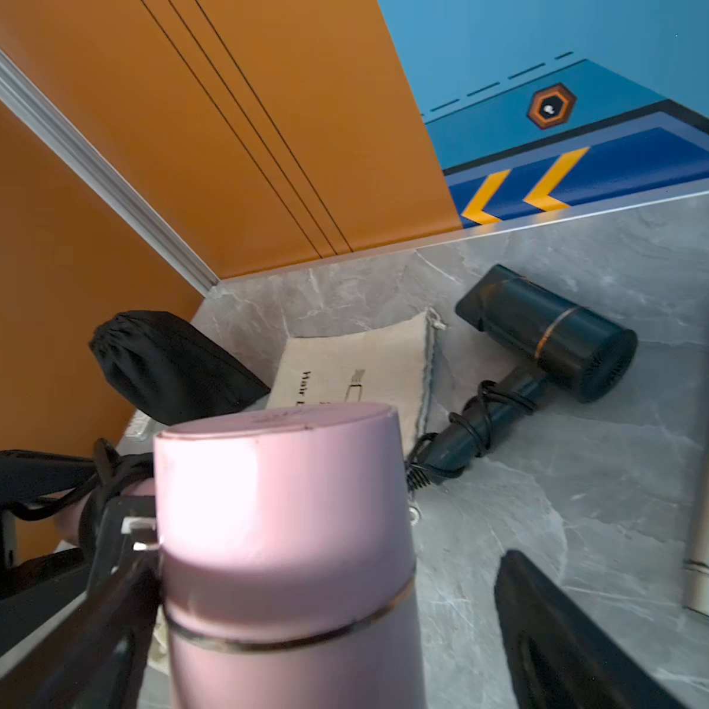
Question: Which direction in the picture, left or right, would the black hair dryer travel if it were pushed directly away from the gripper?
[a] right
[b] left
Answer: a

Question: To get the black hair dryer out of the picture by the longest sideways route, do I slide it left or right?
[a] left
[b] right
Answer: a

